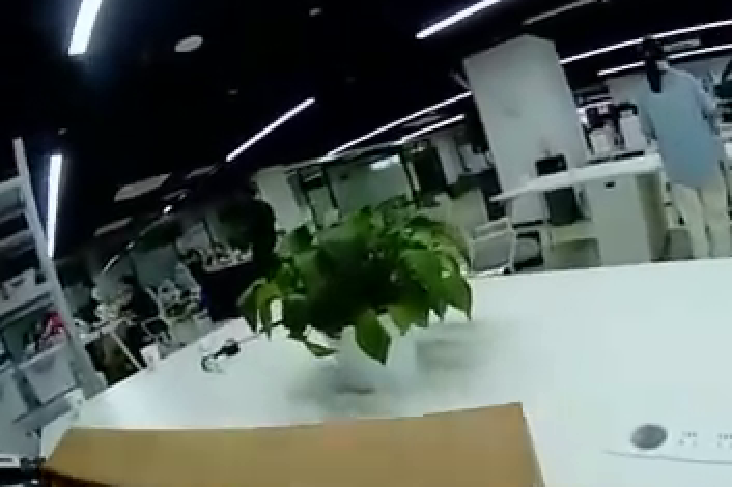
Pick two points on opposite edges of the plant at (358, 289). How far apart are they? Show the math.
Real size: about 35.5 cm
Edge pixels: (250, 323), (466, 256)
Size in the image = sqrt((466 - 250)^2 + (323 - 256)^2) = 226 px
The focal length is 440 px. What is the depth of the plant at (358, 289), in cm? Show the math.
Depth = focal length * real size / size in the image = 440 * 35.5 / 226 = 69.1 cm
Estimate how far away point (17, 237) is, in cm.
244.9
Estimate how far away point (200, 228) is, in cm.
543.7
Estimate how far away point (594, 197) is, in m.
2.808
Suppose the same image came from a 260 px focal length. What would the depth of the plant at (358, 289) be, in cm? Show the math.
Depth = focal length * real size / size in the image = 260 * 35.5 / 226 = 40.8 cm
